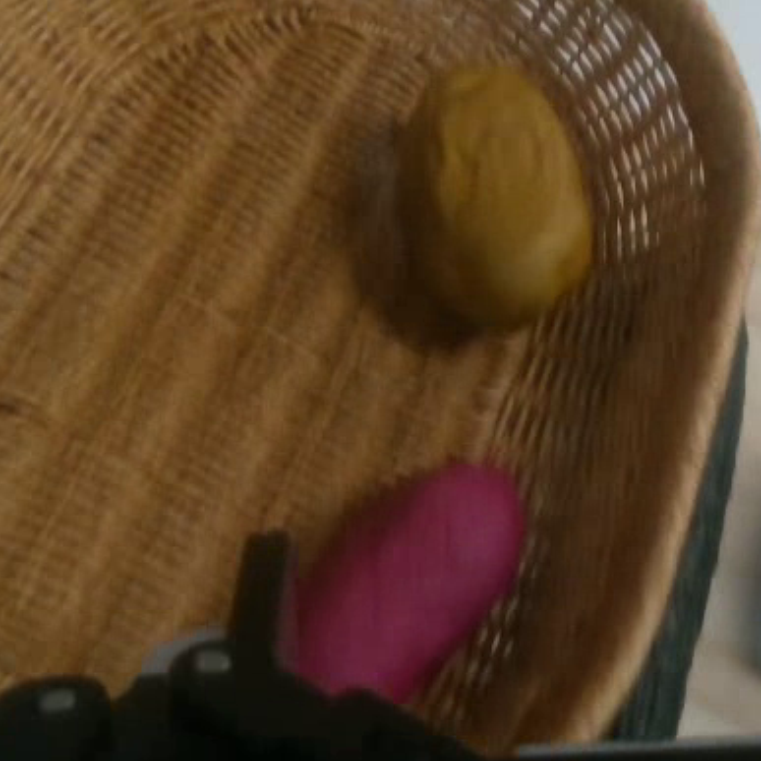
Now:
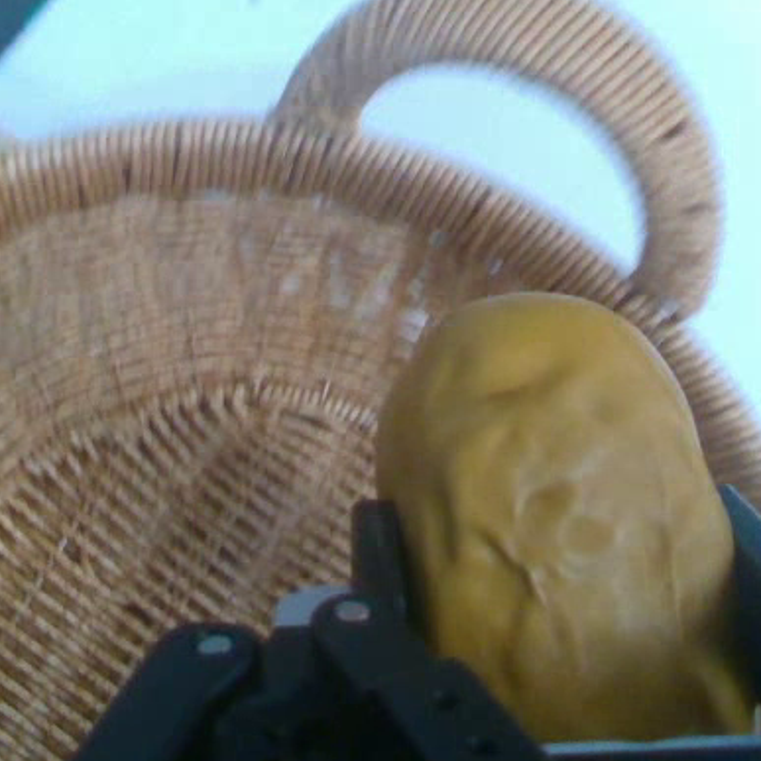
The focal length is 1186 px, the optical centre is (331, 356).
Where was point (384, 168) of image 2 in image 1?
out of view
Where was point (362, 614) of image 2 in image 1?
on the gripper
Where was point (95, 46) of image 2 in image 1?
out of view
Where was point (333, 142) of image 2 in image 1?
out of view
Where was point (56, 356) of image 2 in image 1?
out of view
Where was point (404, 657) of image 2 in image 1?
on the gripper
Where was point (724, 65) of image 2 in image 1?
out of view
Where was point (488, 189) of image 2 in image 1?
out of view
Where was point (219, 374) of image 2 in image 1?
out of view
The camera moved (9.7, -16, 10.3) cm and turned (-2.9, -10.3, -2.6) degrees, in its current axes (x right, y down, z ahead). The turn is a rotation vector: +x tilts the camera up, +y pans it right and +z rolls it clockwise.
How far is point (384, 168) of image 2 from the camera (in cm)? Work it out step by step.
Same point in image 1: out of view, so can't triangulate
Depth by eye ≈ 29.5 cm
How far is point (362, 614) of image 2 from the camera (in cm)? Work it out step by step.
Same point in image 1: it moves with the camera, so can't triangulate
Depth by eye ≈ 13.4 cm
